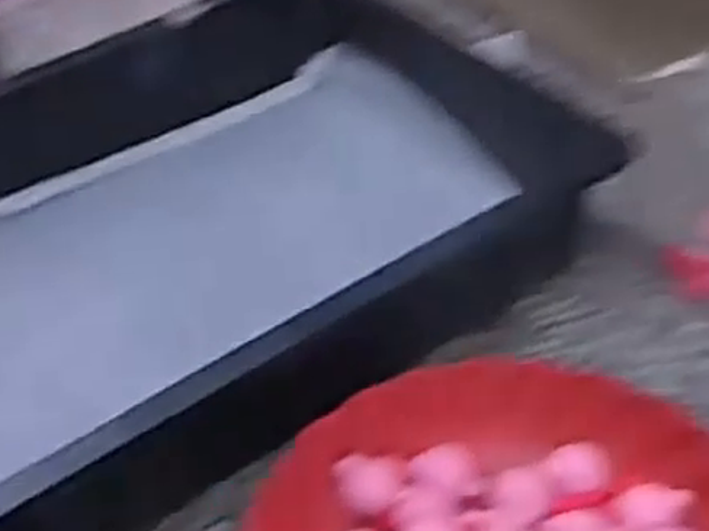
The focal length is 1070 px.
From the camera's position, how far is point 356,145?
0.76m

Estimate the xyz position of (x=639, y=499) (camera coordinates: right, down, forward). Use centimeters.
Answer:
(13.9, 11.5, 51.7)

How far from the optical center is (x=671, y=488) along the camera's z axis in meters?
0.52

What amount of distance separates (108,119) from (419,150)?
0.21m

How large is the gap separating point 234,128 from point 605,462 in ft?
1.23

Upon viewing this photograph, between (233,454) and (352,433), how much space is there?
0.16m

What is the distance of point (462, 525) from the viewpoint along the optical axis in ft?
1.63

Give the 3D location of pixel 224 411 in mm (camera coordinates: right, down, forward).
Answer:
(-81, 92, 663)

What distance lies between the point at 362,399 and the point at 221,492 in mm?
98

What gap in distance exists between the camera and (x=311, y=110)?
77.9 cm

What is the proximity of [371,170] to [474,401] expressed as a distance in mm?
247

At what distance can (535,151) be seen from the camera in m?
0.68

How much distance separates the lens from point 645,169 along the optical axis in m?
0.69

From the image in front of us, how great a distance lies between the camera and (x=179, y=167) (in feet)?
2.46

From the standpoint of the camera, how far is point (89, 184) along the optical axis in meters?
0.73

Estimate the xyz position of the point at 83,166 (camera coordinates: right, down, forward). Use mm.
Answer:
(-186, -67, 743)

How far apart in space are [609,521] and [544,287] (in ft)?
0.62

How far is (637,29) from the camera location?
1.06 m
